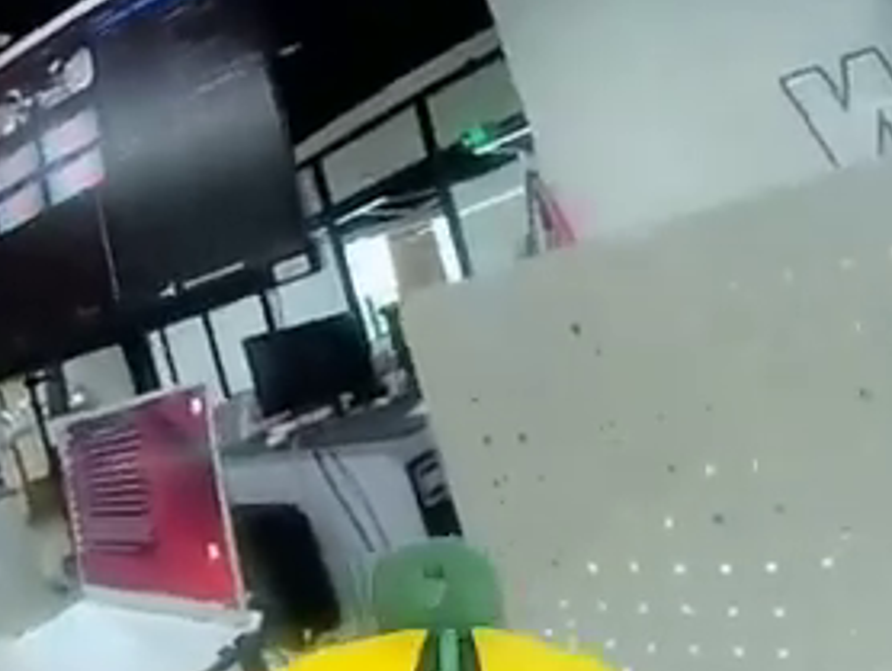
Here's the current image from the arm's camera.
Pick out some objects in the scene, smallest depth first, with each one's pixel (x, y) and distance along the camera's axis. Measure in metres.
- red board: [142, 476], 0.691 m
- white desk: [370, 486], 2.370 m
- black office chair: [290, 585], 2.408 m
- black computer monitor: [328, 361], 3.048 m

